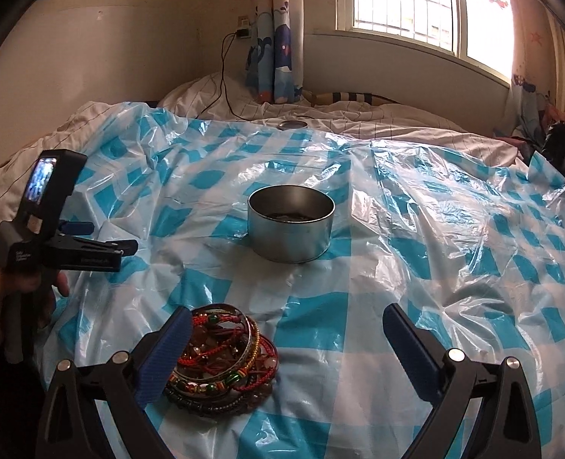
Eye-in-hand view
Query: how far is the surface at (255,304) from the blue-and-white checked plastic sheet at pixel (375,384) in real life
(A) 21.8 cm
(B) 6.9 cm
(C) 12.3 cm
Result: (C)
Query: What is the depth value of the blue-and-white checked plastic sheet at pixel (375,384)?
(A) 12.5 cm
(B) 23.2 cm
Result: (A)
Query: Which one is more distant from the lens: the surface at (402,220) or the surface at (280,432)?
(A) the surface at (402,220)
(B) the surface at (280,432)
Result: (A)
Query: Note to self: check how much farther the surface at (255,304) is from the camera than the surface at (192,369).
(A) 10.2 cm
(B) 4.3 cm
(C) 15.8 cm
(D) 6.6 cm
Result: (D)
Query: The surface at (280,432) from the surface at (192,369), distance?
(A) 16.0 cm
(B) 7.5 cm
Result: (B)
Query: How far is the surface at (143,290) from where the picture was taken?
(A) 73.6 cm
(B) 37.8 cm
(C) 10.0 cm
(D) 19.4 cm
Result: (D)
